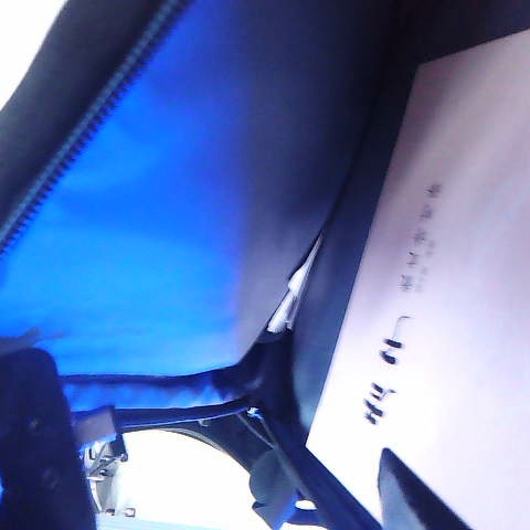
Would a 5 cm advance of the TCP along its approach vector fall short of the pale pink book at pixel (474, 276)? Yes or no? Yes.
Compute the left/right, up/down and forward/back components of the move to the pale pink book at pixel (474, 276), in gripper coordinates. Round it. 10 cm to the right, 2 cm down, 10 cm forward.
